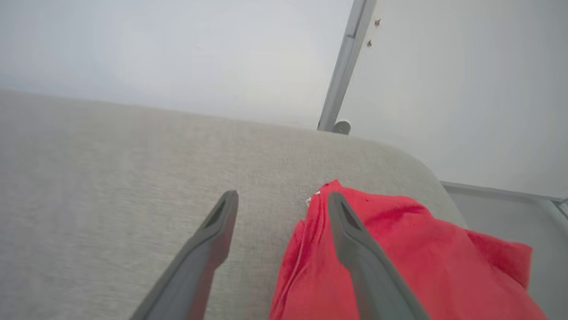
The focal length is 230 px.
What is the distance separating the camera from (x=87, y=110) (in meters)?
0.290

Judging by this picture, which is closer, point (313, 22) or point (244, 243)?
point (244, 243)

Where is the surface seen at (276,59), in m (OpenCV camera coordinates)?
(-0.014, -0.196, 0.441)

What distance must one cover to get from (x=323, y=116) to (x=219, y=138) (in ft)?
1.100

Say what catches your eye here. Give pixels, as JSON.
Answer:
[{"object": "red T-shirt", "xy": [399, 250]}]

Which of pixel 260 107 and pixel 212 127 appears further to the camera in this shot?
pixel 260 107

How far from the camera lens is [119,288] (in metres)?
0.152

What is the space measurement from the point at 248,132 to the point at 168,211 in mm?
153

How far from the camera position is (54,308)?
136 millimetres

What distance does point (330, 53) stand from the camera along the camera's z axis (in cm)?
44.0

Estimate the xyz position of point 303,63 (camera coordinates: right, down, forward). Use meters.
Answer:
(0.038, -0.190, 0.450)

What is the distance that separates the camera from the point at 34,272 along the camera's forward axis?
0.482ft

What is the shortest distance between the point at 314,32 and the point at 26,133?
438 mm

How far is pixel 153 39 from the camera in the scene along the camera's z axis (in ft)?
1.331

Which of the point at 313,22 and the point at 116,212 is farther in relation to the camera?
the point at 313,22

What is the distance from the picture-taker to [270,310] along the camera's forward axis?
0.529ft

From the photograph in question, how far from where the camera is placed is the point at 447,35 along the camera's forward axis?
0.464m

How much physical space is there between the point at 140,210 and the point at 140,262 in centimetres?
4.8
